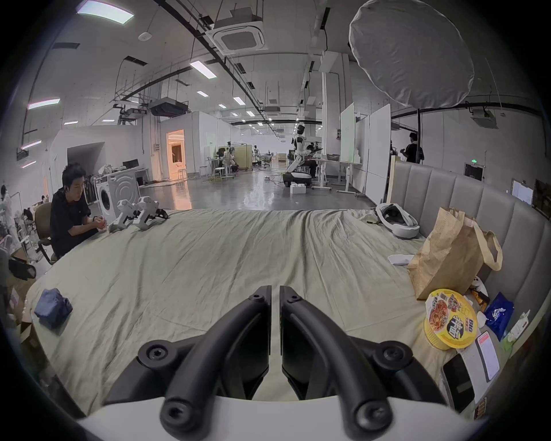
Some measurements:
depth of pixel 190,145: 5.84 metres
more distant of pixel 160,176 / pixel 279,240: pixel 160,176
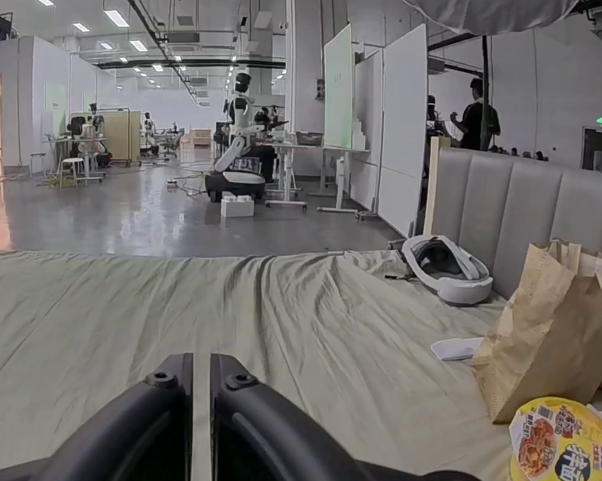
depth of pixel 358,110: 4.02 metres
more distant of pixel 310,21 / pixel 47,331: pixel 310,21
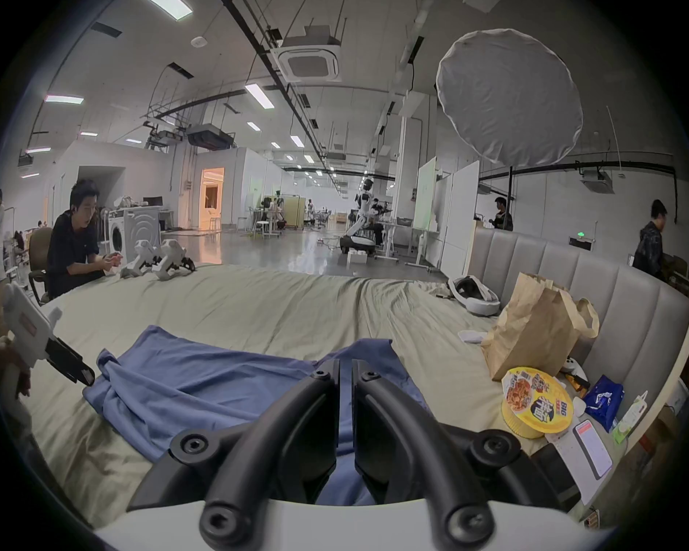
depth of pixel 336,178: 6.64 metres
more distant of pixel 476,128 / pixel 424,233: pixel 424,233
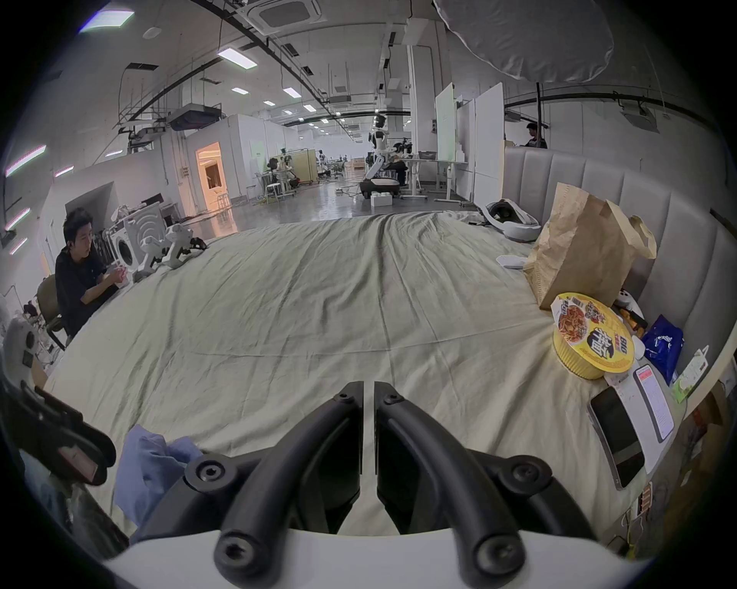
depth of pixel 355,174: 5.75 metres
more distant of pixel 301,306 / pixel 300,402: pixel 301,306
